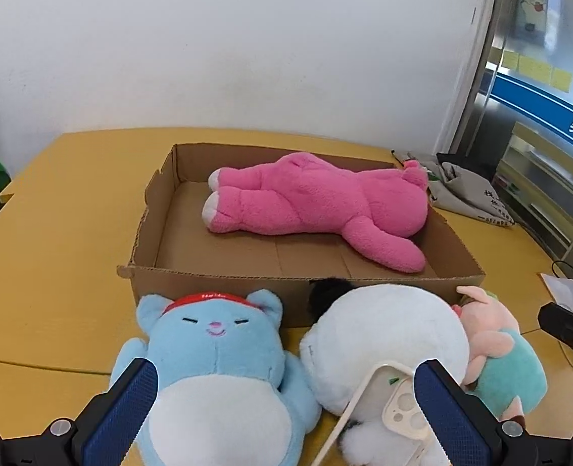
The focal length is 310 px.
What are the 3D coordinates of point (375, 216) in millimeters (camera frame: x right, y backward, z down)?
(133, -450, -26)

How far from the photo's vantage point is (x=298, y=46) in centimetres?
79.9

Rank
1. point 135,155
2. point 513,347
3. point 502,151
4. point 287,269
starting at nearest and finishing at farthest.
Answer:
point 513,347, point 287,269, point 135,155, point 502,151

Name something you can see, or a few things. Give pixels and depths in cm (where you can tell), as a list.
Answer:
- blue cat plush (215, 397)
- shallow cardboard box (210, 276)
- pink-and-teal pig plush (503, 356): 21.6 cm
- pink plush bear (316, 207): 44.2 cm
- white plush (387, 331)
- grey cloth bag (468, 189): 77.9 cm

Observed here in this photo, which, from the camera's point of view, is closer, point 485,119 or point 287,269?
point 287,269

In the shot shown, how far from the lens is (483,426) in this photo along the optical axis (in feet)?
0.188

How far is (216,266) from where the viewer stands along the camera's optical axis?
412 millimetres

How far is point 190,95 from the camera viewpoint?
2.771 feet

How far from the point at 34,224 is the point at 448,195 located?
962mm

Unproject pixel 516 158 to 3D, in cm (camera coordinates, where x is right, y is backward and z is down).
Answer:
(77.9, -82.3, -27.8)

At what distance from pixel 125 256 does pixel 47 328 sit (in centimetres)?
16.5

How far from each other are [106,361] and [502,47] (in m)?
1.387

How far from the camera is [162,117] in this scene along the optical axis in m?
0.867

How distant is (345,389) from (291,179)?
30.3 cm

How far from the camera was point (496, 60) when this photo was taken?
80.9cm

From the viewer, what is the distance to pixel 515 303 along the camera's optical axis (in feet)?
1.570

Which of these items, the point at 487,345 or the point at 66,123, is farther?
the point at 66,123

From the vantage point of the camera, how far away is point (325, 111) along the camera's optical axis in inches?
36.83
